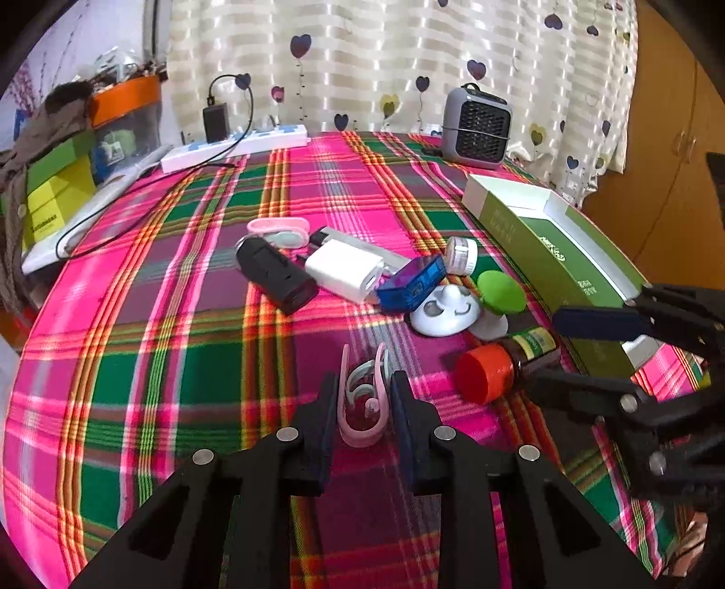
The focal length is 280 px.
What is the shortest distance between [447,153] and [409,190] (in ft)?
0.54

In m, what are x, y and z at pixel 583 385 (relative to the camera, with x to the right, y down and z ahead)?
(0.085, 0.030, 0.079)

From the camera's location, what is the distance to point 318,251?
0.574 ft

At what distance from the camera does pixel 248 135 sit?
376 mm

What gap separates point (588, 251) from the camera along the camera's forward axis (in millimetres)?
247

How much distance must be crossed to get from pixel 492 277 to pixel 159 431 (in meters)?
0.21

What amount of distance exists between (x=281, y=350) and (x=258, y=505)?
10.2 centimetres

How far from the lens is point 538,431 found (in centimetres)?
12.0

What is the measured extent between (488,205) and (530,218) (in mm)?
100

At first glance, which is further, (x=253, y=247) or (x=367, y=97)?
(x=367, y=97)

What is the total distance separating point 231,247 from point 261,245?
0.05 m

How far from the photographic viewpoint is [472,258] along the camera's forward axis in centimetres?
18.0

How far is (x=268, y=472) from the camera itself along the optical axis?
2.37 inches

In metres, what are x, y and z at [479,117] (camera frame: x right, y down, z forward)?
(0.180, -0.291, 0.326)

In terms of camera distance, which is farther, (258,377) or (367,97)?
(367,97)

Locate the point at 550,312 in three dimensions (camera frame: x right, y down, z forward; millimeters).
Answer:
(146, 3, 181)

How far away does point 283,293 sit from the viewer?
15.2 cm

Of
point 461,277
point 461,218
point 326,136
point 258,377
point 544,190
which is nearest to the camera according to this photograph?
point 258,377

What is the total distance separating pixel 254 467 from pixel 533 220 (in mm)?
353

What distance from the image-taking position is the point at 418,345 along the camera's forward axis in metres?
0.16

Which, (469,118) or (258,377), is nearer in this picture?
(258,377)

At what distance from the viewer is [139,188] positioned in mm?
304

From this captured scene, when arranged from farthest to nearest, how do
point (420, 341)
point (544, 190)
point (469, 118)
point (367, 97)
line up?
point (367, 97)
point (469, 118)
point (544, 190)
point (420, 341)
